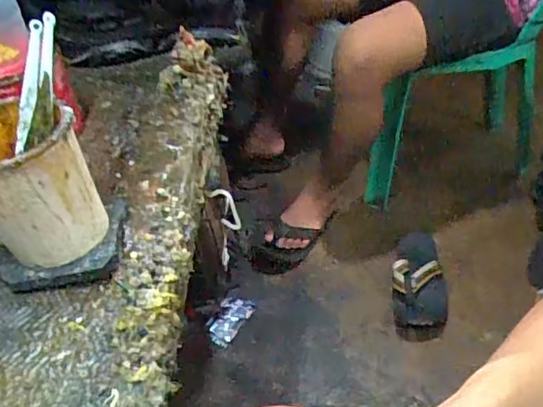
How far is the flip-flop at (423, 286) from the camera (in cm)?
120.5
